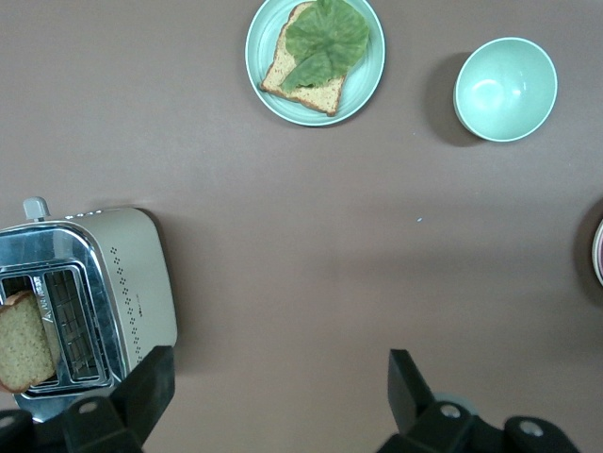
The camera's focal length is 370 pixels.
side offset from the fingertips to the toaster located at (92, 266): 9 in to the left
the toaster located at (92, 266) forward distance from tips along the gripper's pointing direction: 10 in
